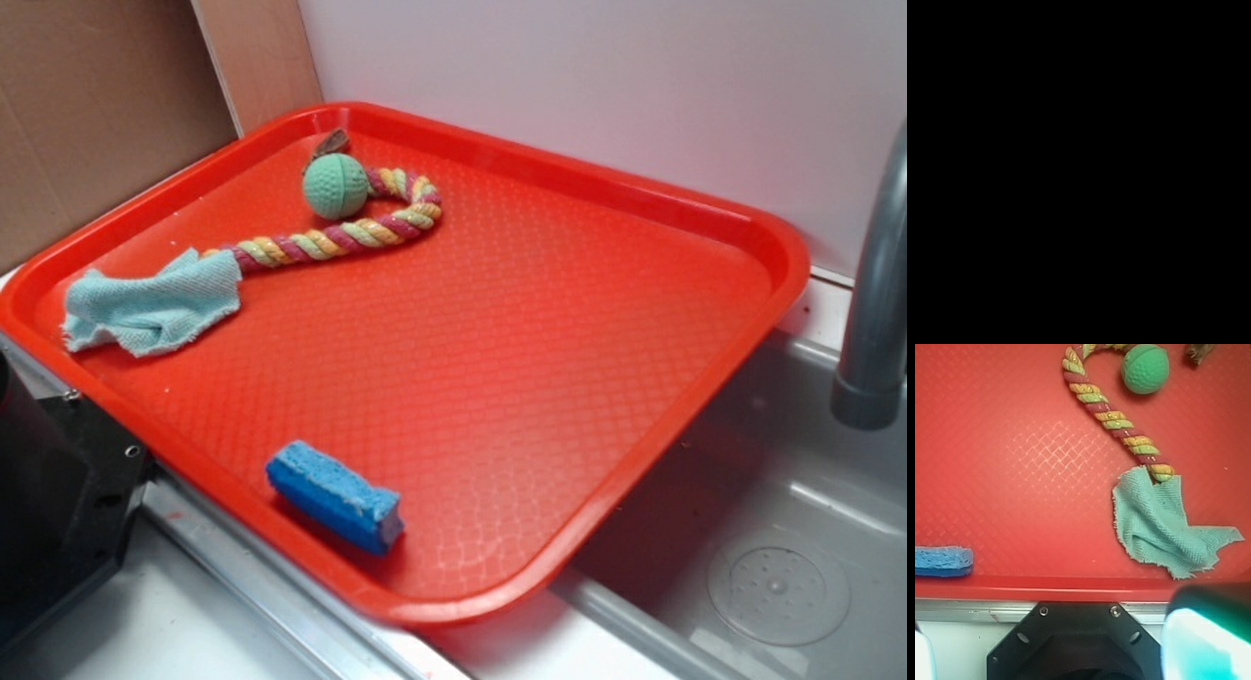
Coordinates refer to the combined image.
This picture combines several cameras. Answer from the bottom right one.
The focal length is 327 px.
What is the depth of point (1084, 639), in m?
0.26
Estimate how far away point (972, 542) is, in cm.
29.0
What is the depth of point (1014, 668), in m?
0.27
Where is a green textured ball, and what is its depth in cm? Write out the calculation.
Pixel: (1146, 369)
Edges: (1121, 369), (1169, 369)
Span in pixels = 1169 − 1121 = 48 px
True span ≈ 4.1 cm
Distance from the camera = focal length × true span / span in pixels = 327 × 4.1 / 48 = 27.9 cm
